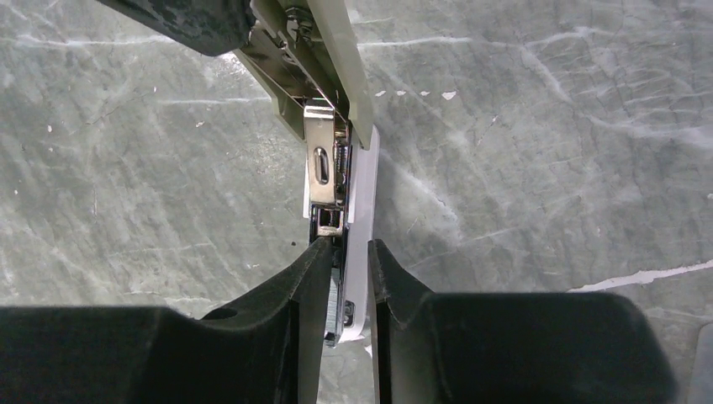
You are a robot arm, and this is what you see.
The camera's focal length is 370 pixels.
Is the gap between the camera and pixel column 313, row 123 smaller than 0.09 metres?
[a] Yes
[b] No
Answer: b
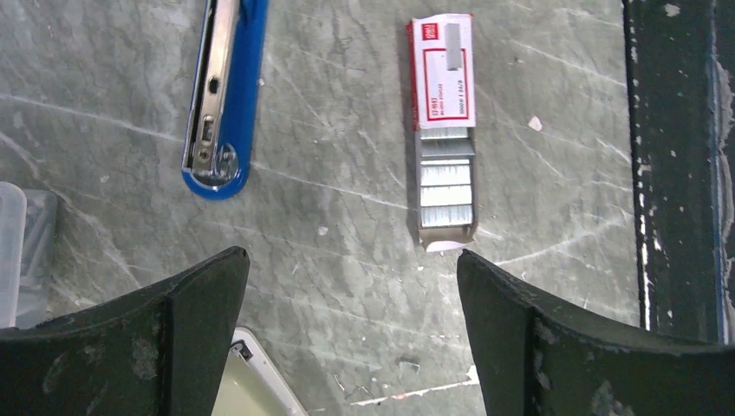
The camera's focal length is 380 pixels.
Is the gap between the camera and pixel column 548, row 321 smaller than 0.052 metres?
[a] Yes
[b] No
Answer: b
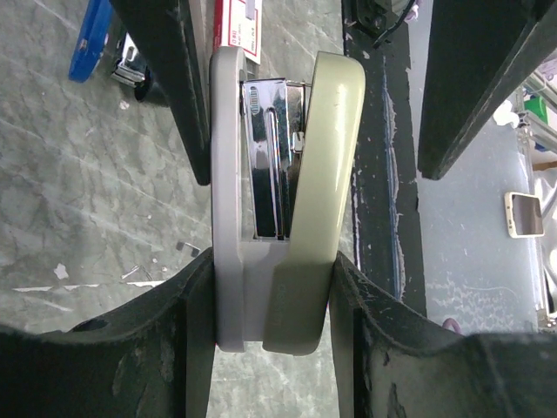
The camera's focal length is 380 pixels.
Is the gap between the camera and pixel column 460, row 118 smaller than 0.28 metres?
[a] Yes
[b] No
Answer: a
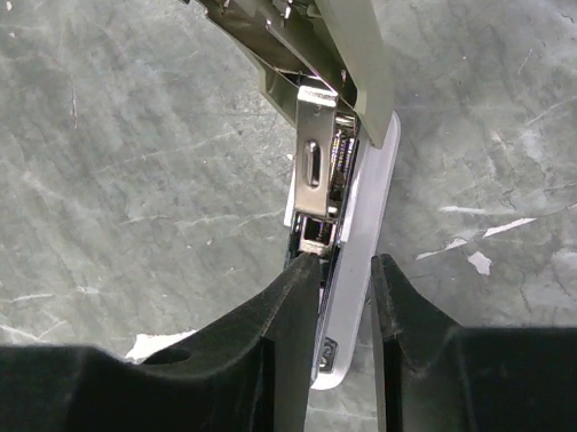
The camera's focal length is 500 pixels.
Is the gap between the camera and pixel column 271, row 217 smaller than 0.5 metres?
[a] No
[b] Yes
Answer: b
